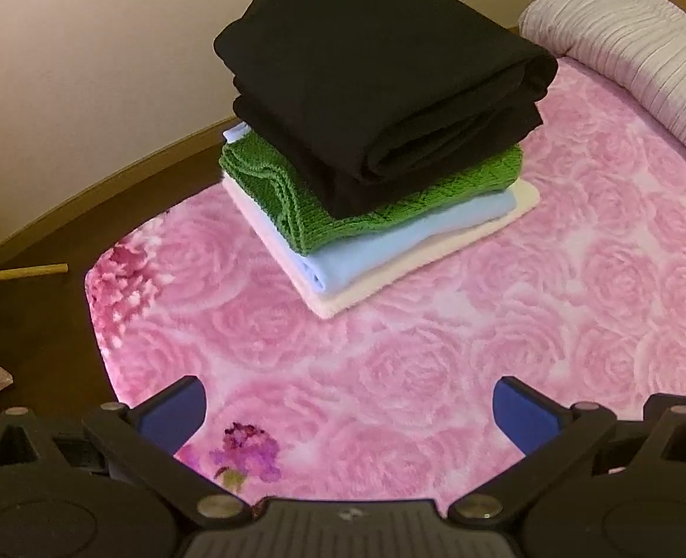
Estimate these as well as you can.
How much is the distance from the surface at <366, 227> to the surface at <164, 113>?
Approximately 112.3 cm.
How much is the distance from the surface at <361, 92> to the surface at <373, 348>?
Approximately 24.9 cm.
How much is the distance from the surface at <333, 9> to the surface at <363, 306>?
Approximately 29.8 cm.
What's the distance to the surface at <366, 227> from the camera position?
Approximately 38.3 cm.
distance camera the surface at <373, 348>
Approximately 43.7 cm.
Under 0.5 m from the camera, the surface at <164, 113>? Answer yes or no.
No.
